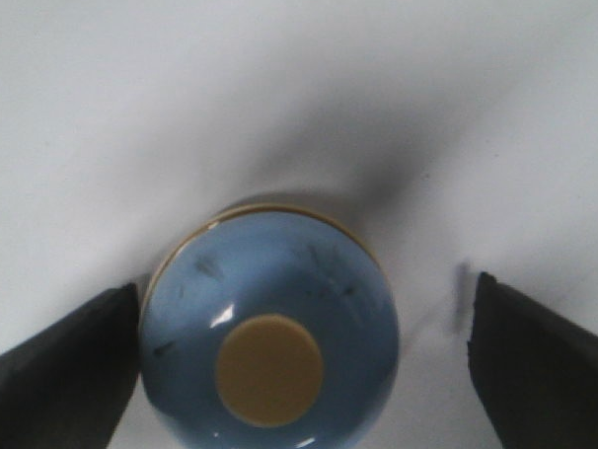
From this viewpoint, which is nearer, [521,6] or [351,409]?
[351,409]

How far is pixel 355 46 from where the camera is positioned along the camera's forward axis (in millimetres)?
133

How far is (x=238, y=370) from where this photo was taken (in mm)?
92

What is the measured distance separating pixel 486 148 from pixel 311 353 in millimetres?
80

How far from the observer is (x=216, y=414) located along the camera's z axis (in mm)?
95

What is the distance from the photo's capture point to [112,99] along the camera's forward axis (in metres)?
0.130

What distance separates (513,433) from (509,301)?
0.024 meters

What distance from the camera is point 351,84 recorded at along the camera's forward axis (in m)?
0.133

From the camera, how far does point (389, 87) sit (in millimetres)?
133

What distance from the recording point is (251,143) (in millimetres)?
132

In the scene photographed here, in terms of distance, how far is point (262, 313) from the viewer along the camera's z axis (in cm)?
9.5

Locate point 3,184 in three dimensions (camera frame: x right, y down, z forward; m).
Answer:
(-0.078, -0.011, 0.129)

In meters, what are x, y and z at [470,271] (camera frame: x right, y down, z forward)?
(0.047, 0.013, 0.135)

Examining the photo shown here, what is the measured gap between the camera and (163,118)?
5.14 inches

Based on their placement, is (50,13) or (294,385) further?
(50,13)

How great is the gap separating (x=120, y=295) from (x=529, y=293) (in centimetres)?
10.6

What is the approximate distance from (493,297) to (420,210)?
0.133 ft

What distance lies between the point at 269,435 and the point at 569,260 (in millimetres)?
96

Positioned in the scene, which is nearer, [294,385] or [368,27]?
[294,385]

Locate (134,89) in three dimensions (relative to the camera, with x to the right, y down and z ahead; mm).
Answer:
(-44, -36, 130)

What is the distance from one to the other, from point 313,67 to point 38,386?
9.9cm
